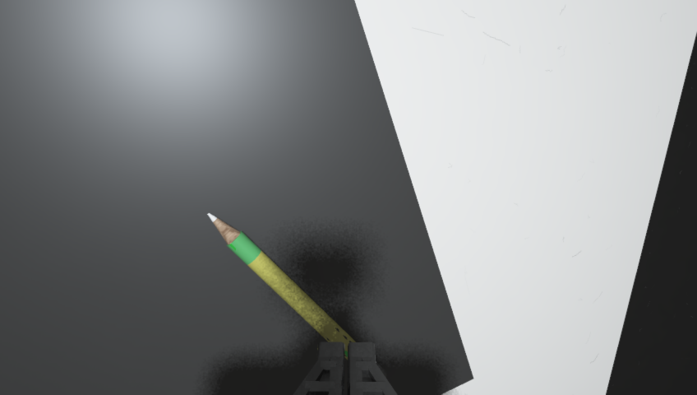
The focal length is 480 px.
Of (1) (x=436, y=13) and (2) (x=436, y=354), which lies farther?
(2) (x=436, y=354)

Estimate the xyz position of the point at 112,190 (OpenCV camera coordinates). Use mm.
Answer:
(-116, -3, 233)

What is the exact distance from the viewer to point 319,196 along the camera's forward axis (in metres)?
0.257

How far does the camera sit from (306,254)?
0.261 meters

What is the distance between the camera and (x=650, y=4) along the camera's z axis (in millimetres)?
286

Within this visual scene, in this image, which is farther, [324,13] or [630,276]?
[630,276]

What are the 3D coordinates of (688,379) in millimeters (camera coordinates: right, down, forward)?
(854, 458, 1197)

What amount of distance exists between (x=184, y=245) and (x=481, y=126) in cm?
17.6

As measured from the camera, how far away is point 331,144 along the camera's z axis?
25.5 centimetres

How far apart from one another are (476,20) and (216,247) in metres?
0.187

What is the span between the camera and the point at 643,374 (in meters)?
1.160

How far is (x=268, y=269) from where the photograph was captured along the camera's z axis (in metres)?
0.247

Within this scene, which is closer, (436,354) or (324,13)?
(324,13)

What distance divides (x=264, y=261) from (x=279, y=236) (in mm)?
17

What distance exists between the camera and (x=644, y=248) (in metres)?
1.103

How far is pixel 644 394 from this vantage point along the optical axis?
117.1 cm

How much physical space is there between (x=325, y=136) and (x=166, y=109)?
80 millimetres
